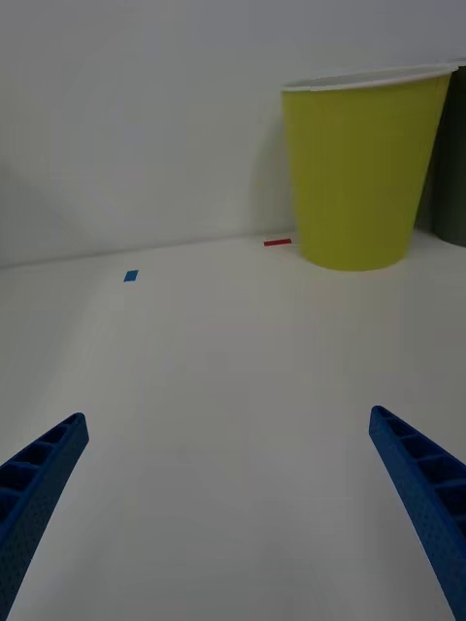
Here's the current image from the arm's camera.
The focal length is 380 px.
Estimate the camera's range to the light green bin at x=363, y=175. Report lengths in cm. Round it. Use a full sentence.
The range from the camera to the light green bin at x=363, y=175 is 44 cm.
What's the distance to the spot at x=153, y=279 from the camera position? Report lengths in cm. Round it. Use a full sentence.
As far as I can tell, the spot at x=153, y=279 is 58 cm from the camera.
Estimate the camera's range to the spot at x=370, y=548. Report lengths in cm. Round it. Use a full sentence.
From the viewpoint of this photo, the spot at x=370, y=548 is 23 cm away.
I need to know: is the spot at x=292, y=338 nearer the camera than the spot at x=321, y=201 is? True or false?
true
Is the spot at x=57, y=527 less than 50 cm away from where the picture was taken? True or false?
true
